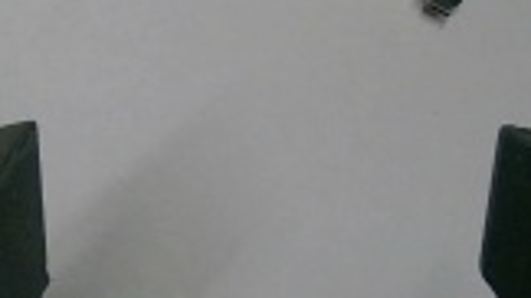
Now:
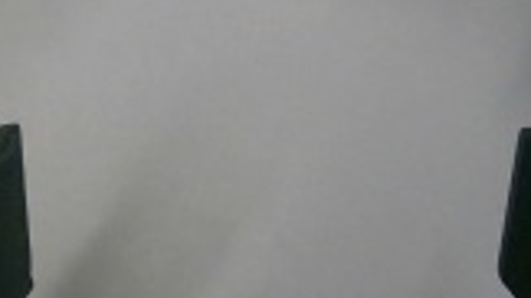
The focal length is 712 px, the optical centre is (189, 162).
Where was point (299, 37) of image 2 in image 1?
out of view
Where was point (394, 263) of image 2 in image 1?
out of view
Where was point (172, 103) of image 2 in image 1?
out of view
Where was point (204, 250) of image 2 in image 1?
out of view
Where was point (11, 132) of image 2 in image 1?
on the gripper
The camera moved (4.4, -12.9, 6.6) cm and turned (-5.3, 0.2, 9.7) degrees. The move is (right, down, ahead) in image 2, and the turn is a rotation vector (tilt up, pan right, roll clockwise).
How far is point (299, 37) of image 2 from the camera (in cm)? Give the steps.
Same point in image 1: out of view, so can't triangulate
Depth ≈ 18.5 cm
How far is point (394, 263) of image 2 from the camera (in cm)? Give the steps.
Same point in image 1: out of view, so can't triangulate
Depth ≈ 16.3 cm
